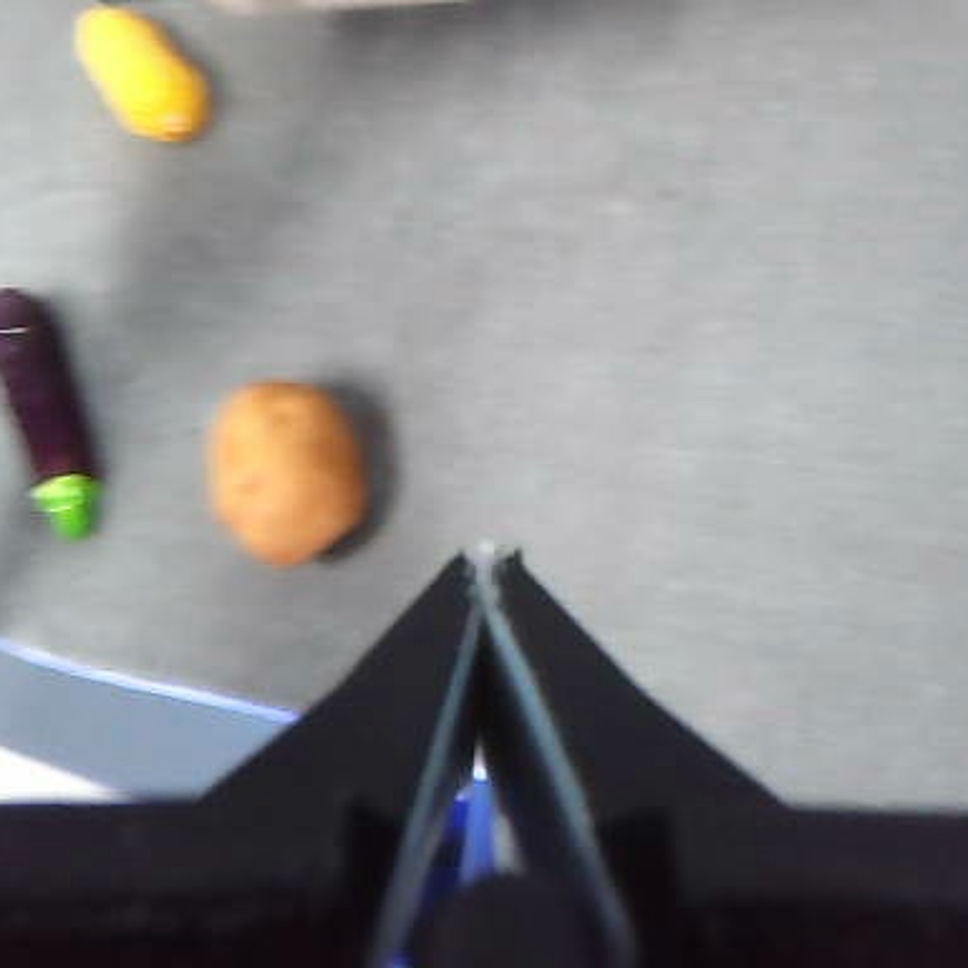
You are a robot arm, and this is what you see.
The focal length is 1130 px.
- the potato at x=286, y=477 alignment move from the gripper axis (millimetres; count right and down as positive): -88, 149
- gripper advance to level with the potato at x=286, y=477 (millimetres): 316
